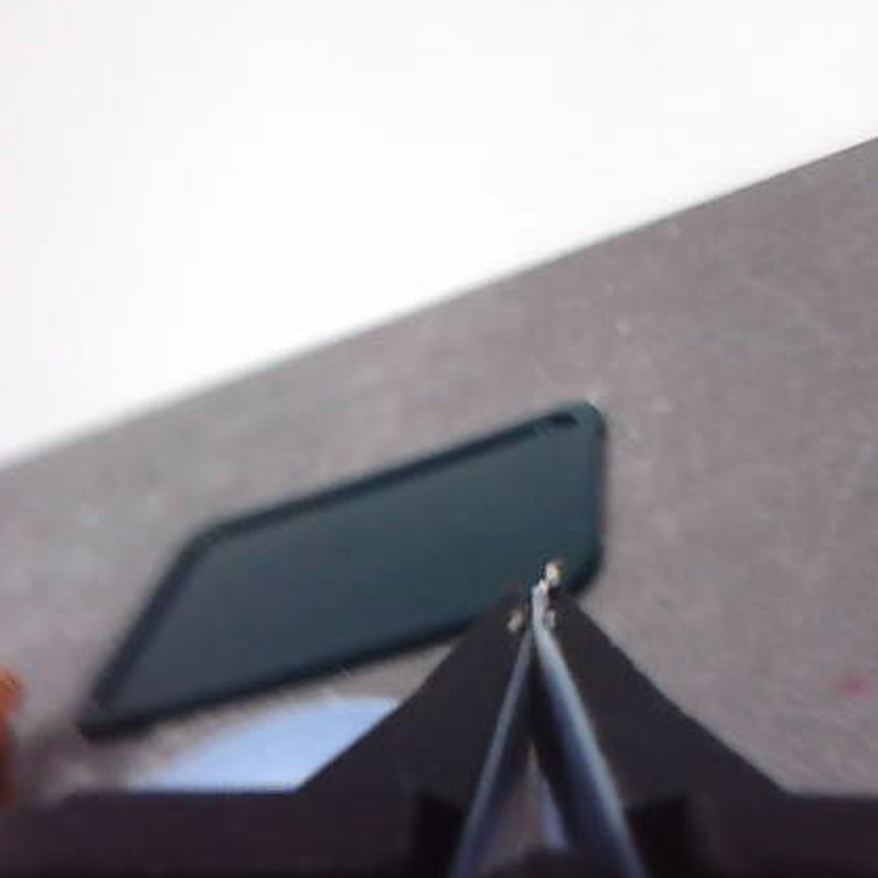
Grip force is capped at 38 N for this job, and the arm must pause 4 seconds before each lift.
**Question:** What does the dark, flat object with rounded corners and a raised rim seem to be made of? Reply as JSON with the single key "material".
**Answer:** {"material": "plastic"}

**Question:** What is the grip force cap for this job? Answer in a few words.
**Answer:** 38 N

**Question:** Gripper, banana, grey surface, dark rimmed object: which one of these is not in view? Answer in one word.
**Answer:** Banana

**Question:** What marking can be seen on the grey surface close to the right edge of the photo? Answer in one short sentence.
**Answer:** There is a small pinkish-red spot on it.

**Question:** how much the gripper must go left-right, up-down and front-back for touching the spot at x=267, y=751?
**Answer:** left: 9.9 centimeters, down: 16.6 centimeters, forward: 17.9 centimeters

